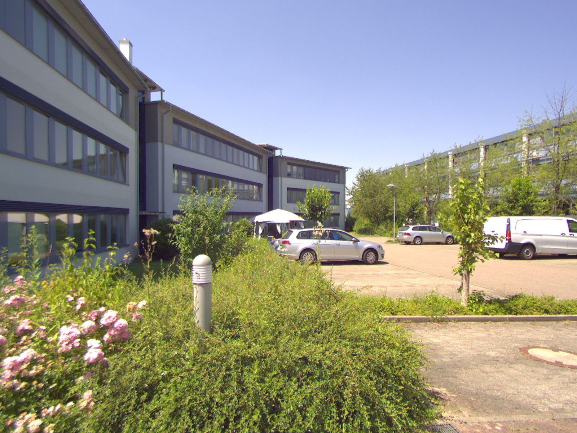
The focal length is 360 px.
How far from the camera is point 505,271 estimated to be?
11.6m

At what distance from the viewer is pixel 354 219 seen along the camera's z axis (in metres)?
51.8

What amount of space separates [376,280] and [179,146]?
20.5m

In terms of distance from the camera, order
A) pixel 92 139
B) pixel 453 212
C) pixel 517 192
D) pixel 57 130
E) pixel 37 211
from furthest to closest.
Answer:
pixel 517 192
pixel 92 139
pixel 57 130
pixel 37 211
pixel 453 212

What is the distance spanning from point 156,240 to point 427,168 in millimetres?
30707

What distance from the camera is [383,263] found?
14.3 m

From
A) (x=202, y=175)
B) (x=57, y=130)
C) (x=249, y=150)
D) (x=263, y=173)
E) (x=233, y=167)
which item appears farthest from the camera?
(x=263, y=173)

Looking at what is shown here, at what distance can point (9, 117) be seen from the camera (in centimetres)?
1020

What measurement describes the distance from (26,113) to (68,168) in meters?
2.59

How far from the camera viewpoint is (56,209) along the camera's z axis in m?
12.3

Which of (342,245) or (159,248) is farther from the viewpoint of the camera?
(159,248)

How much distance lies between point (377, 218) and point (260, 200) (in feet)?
52.2

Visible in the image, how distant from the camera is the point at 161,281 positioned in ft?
50.8

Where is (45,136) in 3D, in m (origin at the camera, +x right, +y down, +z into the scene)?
(-8.30, -2.64, 11.90)

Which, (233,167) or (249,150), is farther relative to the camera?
(249,150)

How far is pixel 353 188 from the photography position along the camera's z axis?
4679 cm

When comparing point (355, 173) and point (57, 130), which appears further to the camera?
point (355, 173)

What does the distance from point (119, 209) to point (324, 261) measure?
11.1 m

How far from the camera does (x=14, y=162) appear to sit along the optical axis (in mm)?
10074

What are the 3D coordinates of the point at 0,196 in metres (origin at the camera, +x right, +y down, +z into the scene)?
(-7.82, -0.51, 9.43)

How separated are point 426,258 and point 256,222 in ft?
46.4

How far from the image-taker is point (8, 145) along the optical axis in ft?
33.3

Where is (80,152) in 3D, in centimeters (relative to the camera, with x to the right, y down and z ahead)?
(-859, -256, 1446)
